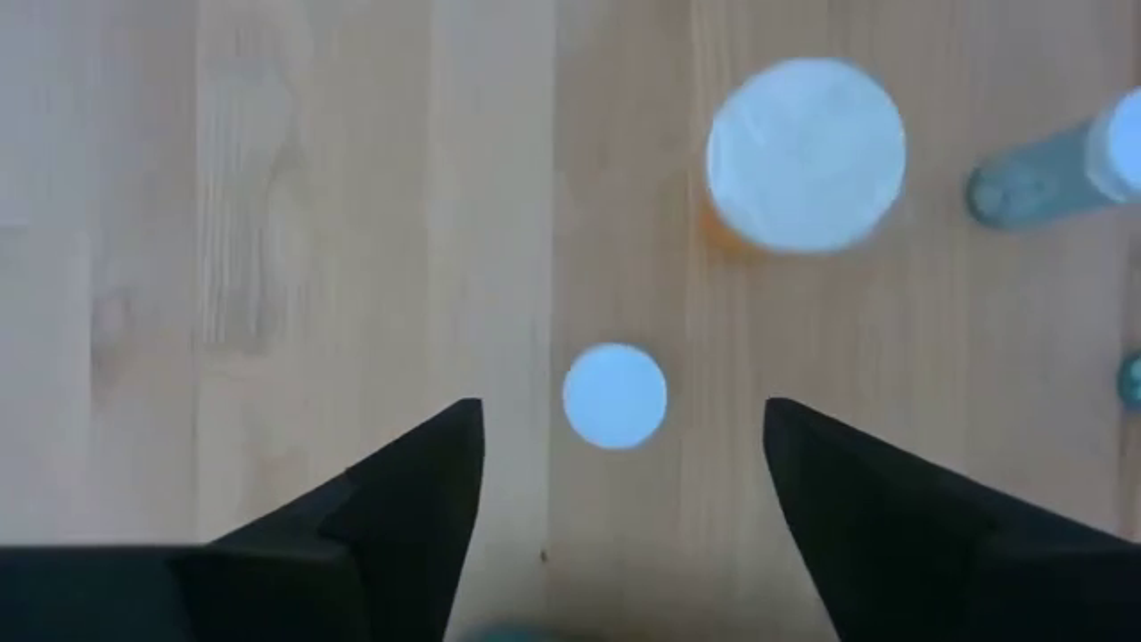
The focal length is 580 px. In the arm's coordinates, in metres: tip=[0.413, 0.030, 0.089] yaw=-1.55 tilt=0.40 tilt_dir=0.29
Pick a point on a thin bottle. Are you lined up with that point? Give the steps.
Thin bottle: pixel (614, 396)
Going straight down, the gripper lands at: (631, 408)
Offset right in the picture ≈ -0.004 m
Offset up in the picture ≈ 0.003 m
Picture right, in the arm's axes = (cos(yaw), sin(yaw)) = (cos(-1.55), sin(-1.55)) = (0.021, -1.000)
Picture up, in the arm's axes = (-sin(yaw), cos(yaw)) = (1.000, 0.021)
Move = offset right × picture right + offset up × picture up = -0.004 × (0.021, -1.000) + 0.003 × (1.000, 0.021) = (0.003, 0.004) m
Goal = tip + move = (0.413, 0.030) + (0.003, 0.004) = (0.416, 0.034) m
Distance to move = √(0.003² + 0.004²) = 0.005 m
Lined up (within 0.02 m)? 0.005 < 0.02, so yes
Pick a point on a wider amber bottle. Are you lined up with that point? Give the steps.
Wider amber bottle: pixel (806, 152)
Going straight down, the gripper lands at: (631, 408)
Offset right in the picture ≈ 0.041 m
Offset up in the picture ≈ 0.059 m
Picture right, in the arm's axes = (cos(yaw), sin(yaw)) = (cos(-1.55), sin(-1.55)) = (0.021, -1.000)
Picture up, in the arm's axes = (-sin(yaw), cos(yaw)) = (1.000, 0.021)
Move = offset right × picture right + offset up × picture up = 0.041 × (0.021, -1.000) + 0.059 × (1.000, 0.021) = (0.060, -0.040) m
Goal = tip + move = (0.413, 0.030) + (0.060, -0.040) = (0.473, -0.010) m
Distance to move = √(0.060² + (-0.040)²) = 0.072 m
Lined up (within 0.02 m)? 0.072 ≥ 0.02, so no
